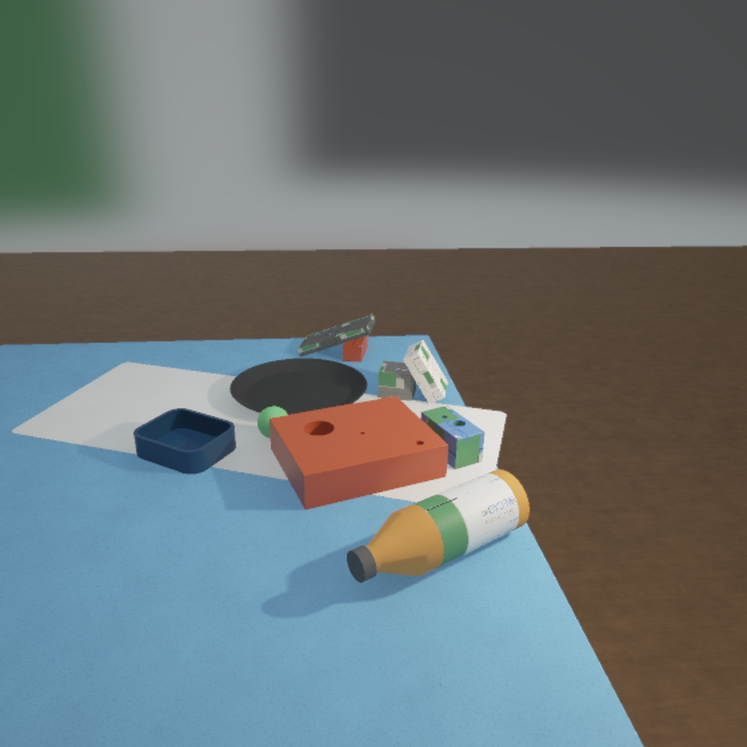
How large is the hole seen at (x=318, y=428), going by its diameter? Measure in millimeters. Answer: 38 mm
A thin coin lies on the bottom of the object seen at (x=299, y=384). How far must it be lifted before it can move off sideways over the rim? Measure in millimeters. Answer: 14 mm
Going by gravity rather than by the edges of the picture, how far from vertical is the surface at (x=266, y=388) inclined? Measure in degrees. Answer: 90°
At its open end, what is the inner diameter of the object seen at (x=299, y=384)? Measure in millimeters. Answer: 200 mm
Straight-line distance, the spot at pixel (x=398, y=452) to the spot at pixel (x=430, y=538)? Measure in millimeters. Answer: 165 mm
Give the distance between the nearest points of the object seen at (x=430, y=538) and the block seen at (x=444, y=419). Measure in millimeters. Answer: 84 mm
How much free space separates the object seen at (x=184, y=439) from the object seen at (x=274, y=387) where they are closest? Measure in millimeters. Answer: 61 mm
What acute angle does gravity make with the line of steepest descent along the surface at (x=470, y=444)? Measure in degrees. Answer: 0°
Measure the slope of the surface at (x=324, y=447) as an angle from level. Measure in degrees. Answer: 0°
